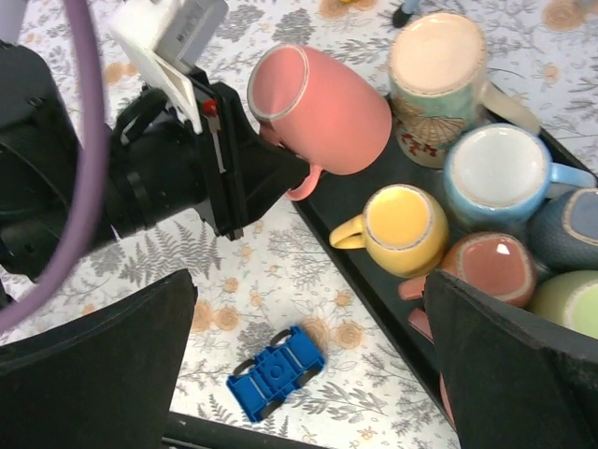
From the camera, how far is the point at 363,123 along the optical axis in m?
0.305

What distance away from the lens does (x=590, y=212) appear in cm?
29.4

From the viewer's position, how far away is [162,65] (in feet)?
0.661

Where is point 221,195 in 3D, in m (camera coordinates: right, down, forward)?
(-0.048, -0.018, 0.255)

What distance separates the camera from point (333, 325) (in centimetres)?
43.3

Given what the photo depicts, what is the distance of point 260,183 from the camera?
30.1cm

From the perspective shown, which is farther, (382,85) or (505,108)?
(382,85)

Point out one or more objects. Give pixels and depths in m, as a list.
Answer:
- black rectangular tray (349,201): 0.455 m
- small blue plastic block (275,372): 0.417 m
- cream patterned mug (438,56): 0.310 m

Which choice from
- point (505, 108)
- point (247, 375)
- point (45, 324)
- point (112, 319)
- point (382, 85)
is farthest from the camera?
point (45, 324)

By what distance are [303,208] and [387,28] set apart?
24.3cm

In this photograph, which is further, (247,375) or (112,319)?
(247,375)

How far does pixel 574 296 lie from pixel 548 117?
212 millimetres

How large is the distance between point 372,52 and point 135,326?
46.8cm

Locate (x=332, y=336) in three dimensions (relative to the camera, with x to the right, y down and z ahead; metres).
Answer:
(0.036, 0.120, 0.430)

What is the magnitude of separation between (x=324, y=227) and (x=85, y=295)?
1.160ft

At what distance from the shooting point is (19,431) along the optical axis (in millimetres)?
62

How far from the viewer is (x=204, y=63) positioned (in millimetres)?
575

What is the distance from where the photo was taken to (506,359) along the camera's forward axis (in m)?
0.084
